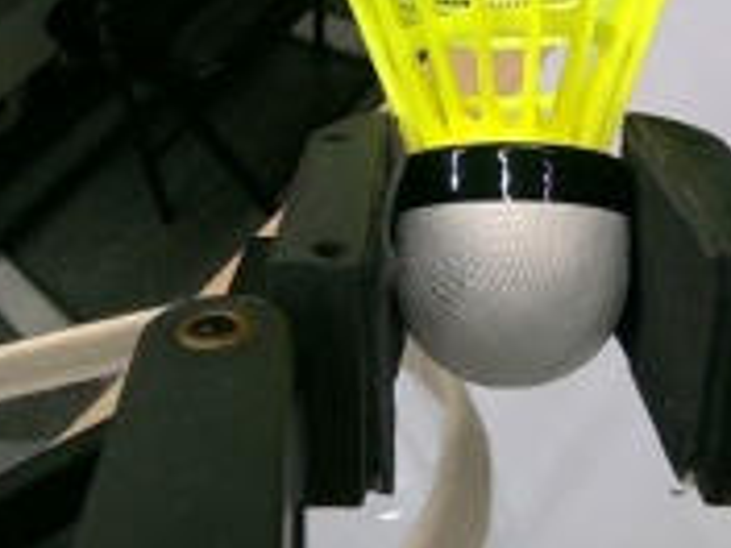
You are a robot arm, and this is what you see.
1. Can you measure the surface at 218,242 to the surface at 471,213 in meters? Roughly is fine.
Around 1.4 meters, point to point.
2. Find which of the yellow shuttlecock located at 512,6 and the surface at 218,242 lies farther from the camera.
That would be the surface at 218,242.
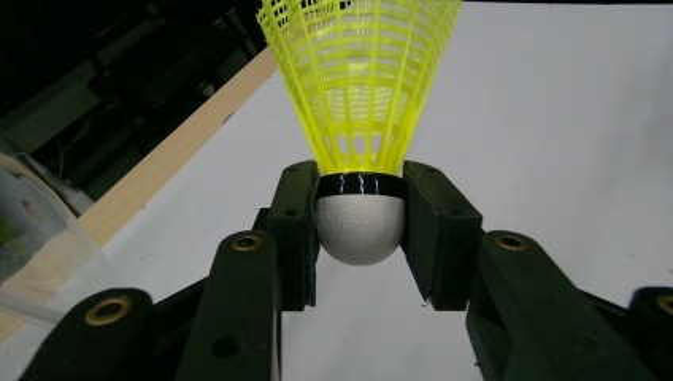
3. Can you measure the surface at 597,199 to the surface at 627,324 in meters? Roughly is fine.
Around 0.2 meters, point to point.
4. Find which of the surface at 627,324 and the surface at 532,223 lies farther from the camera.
That would be the surface at 532,223.
